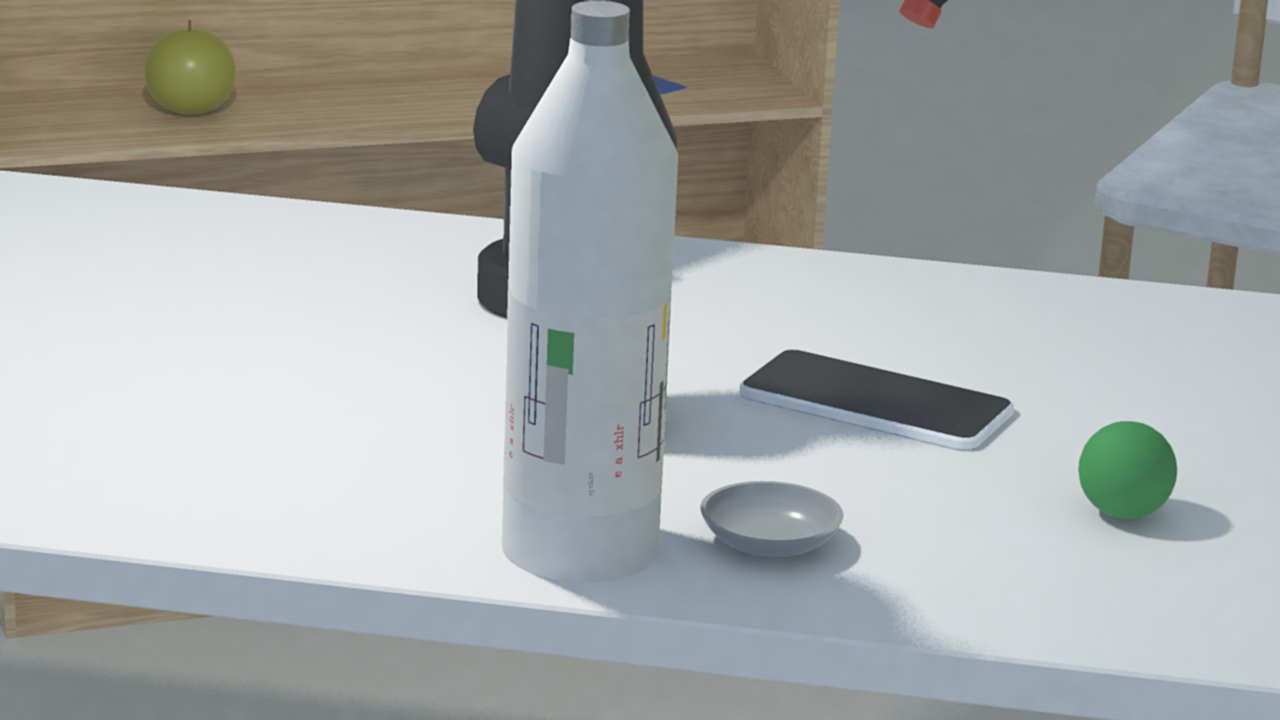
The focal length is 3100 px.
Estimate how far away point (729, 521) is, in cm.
175.9
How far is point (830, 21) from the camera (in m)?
2.928
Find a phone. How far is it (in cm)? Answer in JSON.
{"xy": [877, 399], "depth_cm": 192.6}
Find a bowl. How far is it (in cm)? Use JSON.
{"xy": [771, 517], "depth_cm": 176.9}
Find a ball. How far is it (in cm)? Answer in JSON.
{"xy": [1127, 469], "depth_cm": 176.5}
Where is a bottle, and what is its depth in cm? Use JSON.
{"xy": [589, 315], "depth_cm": 163.3}
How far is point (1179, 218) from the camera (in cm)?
278.5
